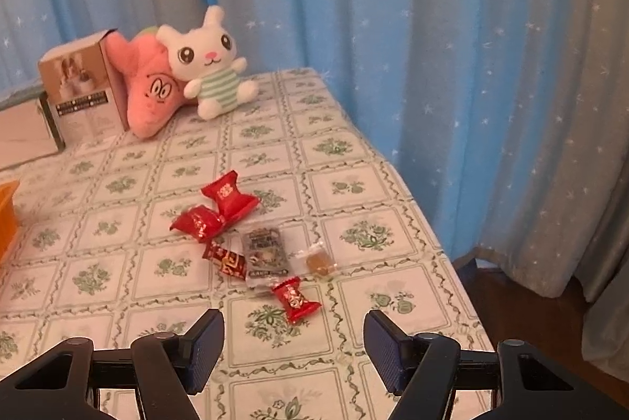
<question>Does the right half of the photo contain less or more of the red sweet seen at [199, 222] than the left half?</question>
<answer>less</answer>
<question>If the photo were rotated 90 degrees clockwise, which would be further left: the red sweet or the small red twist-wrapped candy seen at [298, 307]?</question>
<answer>the small red twist-wrapped candy</answer>
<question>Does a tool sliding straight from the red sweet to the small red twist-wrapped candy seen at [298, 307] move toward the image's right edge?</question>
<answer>yes</answer>
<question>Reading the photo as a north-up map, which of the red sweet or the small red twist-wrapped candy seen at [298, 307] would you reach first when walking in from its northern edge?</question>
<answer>the red sweet</answer>
